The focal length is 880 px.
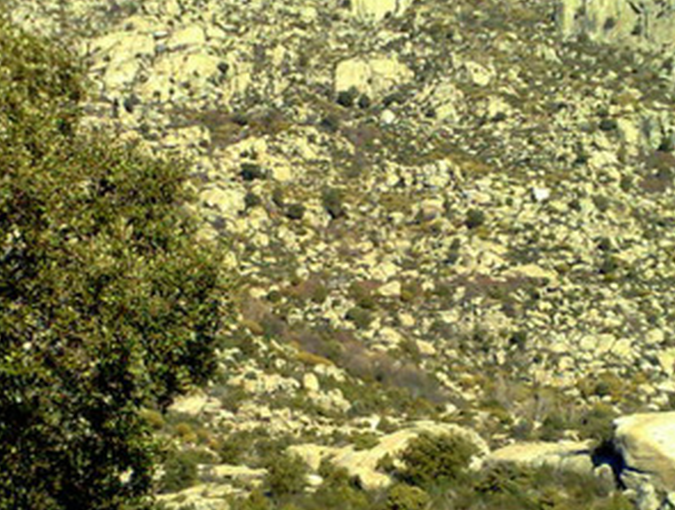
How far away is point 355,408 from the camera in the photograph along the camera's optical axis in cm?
3769

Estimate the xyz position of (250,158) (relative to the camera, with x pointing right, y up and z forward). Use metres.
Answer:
(-5.40, 5.95, 58.29)

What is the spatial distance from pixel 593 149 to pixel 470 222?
12.9 meters

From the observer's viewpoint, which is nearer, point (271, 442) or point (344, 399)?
point (271, 442)

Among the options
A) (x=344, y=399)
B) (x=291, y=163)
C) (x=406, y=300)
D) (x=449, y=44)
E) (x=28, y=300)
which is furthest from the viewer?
(x=449, y=44)

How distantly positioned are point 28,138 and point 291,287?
3688 cm

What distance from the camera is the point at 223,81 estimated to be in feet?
215

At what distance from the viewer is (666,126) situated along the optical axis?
6327 cm

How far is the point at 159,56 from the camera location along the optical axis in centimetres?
6697

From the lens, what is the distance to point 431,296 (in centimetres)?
4898

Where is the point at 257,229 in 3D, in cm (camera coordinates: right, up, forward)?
(-454, 134, 5244)

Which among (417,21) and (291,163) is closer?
(291,163)

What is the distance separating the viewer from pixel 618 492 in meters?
26.5

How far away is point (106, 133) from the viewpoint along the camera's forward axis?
15.5 metres

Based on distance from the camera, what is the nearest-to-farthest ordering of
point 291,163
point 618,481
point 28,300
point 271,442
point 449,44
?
1. point 28,300
2. point 618,481
3. point 271,442
4. point 291,163
5. point 449,44

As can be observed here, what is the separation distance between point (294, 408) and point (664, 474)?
15657mm

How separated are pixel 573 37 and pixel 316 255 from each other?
3629 cm

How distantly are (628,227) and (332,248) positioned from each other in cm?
1873

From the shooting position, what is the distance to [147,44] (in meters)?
67.9

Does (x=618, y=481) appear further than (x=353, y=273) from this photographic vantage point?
No

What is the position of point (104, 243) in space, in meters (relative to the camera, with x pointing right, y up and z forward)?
(-2.94, 0.11, 11.69)

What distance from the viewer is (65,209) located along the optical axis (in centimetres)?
1170

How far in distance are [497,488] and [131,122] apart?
39827 millimetres
